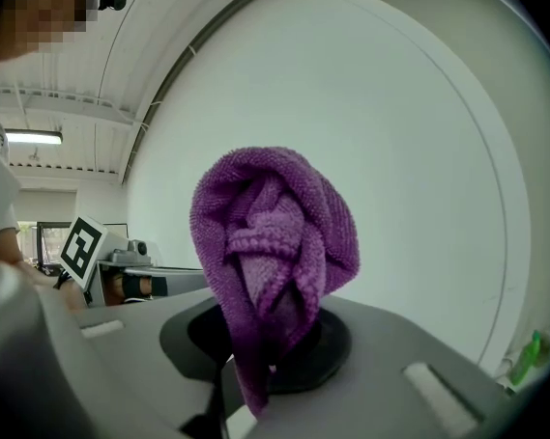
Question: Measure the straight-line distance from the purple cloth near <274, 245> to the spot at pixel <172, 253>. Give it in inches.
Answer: I get 35.9 in.

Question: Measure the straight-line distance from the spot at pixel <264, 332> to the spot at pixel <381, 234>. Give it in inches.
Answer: I get 10.5 in.

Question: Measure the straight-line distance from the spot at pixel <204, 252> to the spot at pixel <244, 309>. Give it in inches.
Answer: I get 1.3 in.

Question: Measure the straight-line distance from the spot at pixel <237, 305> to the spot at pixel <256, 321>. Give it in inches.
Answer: I get 0.5 in.

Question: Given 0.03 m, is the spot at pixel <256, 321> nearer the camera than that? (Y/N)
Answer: N

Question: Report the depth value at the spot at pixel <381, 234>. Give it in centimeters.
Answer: 24.0 cm.

